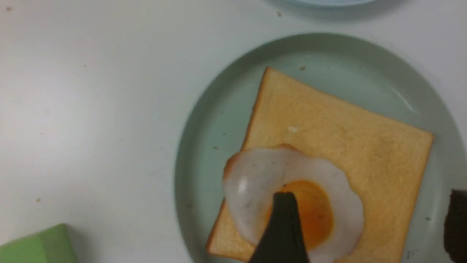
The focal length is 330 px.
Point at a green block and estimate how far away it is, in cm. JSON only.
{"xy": [37, 246], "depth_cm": 16.2}
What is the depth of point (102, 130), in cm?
20.2
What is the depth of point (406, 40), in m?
0.238
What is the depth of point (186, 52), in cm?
21.2
